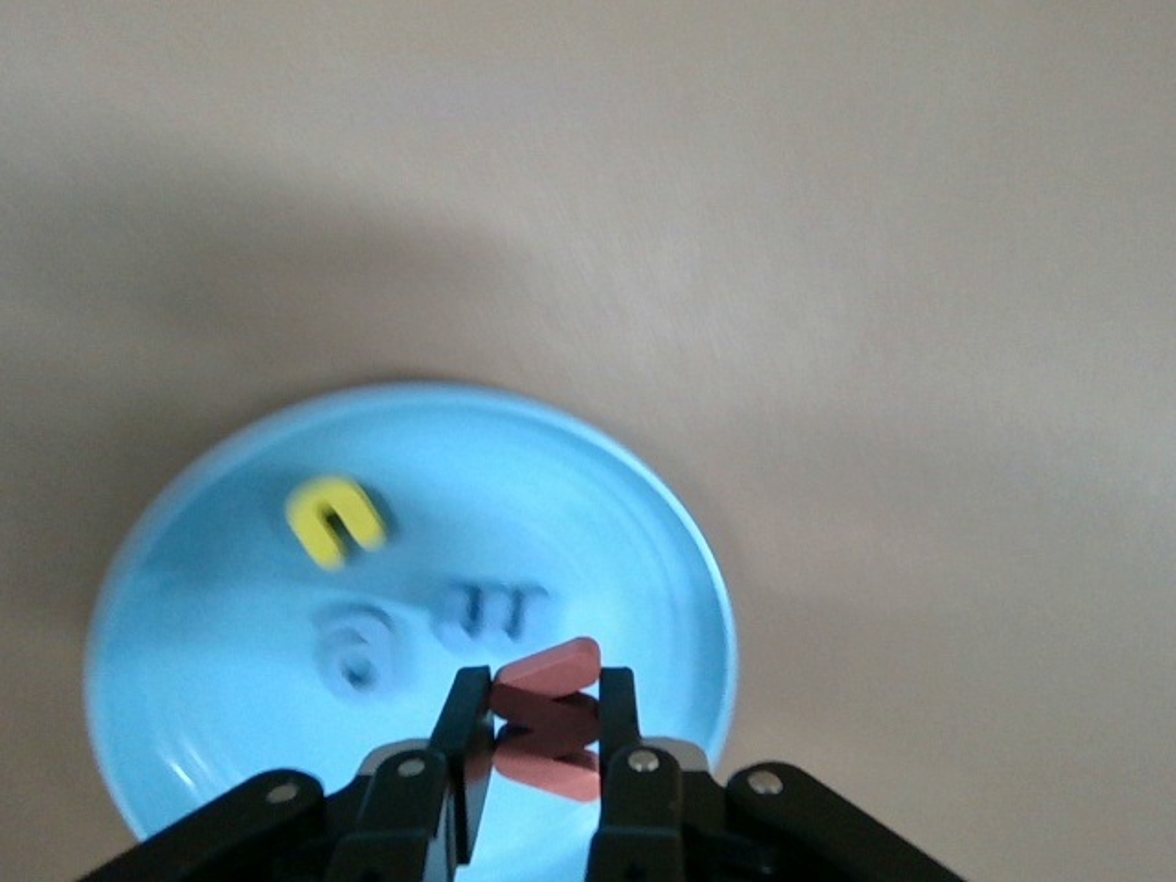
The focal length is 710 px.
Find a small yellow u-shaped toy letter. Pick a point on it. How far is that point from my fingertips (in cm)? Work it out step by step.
Where the fingertips would meet: pixel (545, 702), depth: about 16.4 cm
Small yellow u-shaped toy letter: pixel (327, 504), depth: about 21.6 cm
Forward = object depth - fingertip depth = 21.6 - 16.4 = 5.2 cm
Right of the fingertips: about -7.0 cm
Down from the fingertips: about -4.1 cm
Straight-line distance = sqrt(forward^2 + right^2 + down^2) = sqrt(5.2^2 + (-7.0)^2 + (-4.1)^2) = 9.6 cm
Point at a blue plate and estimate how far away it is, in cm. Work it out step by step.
Pixel: (243, 660)
Edges: (91, 633), (709, 551)
Apparent size = sqrt((709 - 91)^2 + (633 - 551)^2) = 623 px
Physical size: about 18.1 cm
Depth = focal length * physical size / apparent size = 710 * 18.1 / 623 = 20.6 cm
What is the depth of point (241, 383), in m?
0.216
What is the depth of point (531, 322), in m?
0.227
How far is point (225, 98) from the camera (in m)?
0.199
